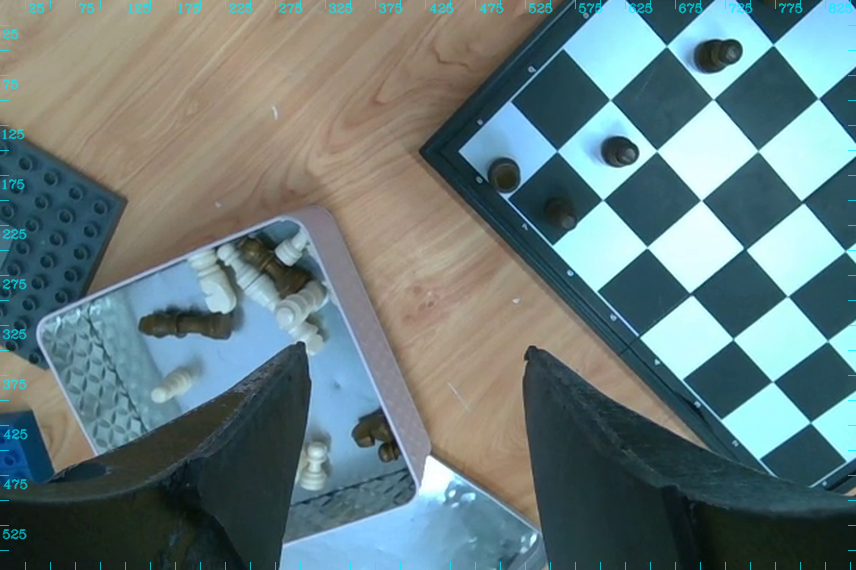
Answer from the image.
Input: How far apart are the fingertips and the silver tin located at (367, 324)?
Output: 186 mm
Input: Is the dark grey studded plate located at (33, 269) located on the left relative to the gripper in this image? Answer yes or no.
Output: yes
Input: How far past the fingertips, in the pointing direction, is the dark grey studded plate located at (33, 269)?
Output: 154 mm
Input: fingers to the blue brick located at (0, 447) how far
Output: 372 mm
